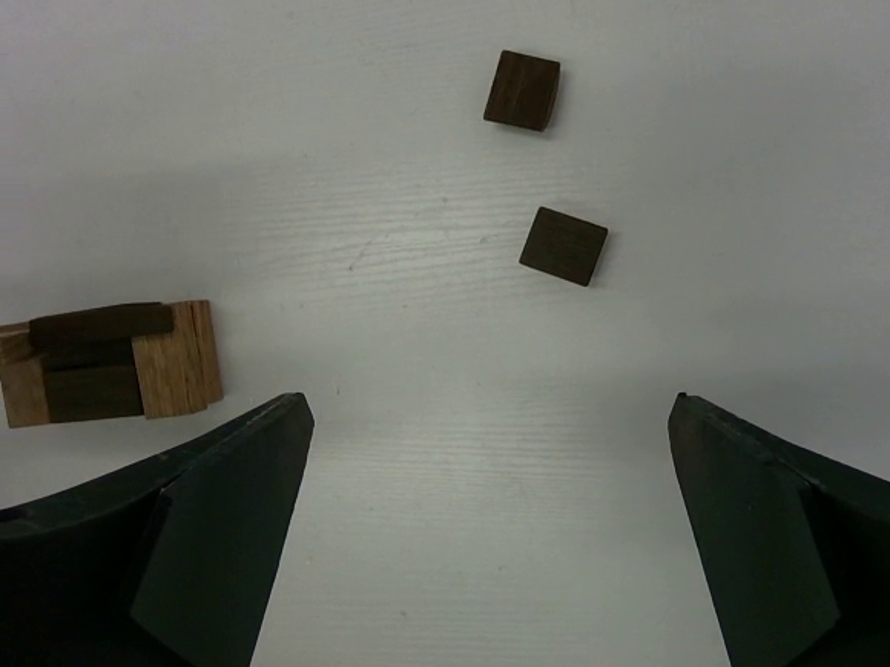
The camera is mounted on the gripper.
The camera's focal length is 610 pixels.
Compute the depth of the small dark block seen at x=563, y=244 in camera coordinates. 28.9cm from the camera.
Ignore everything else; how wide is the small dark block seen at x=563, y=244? I'd say 3.4cm.
